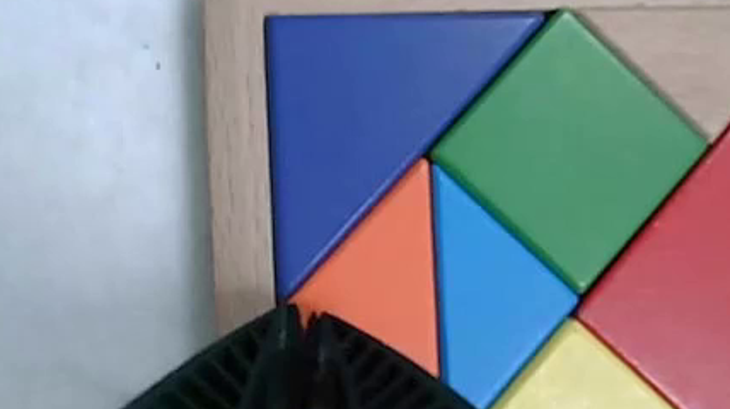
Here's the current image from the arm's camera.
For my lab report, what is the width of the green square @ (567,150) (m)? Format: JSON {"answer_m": 0.035}
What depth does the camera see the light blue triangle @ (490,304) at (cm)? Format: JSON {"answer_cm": 12.8}
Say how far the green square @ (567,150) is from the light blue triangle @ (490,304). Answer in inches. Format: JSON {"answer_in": 1.2}
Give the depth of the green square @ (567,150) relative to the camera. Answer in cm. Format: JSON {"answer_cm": 13.1}
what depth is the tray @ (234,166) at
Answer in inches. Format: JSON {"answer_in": 5.0}
